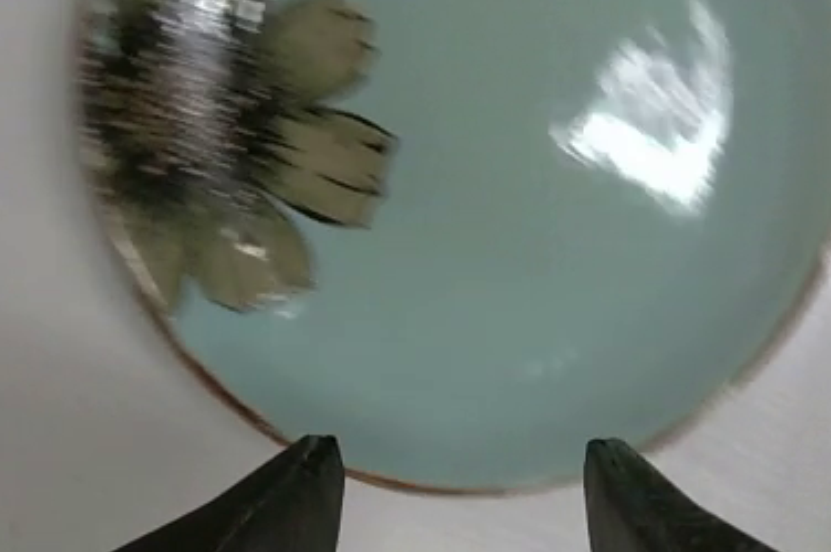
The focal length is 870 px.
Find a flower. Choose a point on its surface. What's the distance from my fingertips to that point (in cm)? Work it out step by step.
Where the fingertips would meet: at (458, 453), depth: about 14.9 cm
Flower: at (213, 131), depth: about 21.7 cm
Forward = object depth - fingertip depth = 21.7 - 14.9 = 6.8 cm
Right of the fingertips: about -6.4 cm
Down from the fingertips: about -7.4 cm
Straight-line distance = sqrt(forward^2 + right^2 + down^2) = sqrt(6.8^2 + (-6.4)^2 + (-7.4)^2) = 11.9 cm
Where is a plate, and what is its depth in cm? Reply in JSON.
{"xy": [469, 109], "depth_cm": 22.7}
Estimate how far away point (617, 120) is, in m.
0.233
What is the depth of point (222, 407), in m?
0.230
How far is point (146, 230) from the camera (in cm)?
21.5
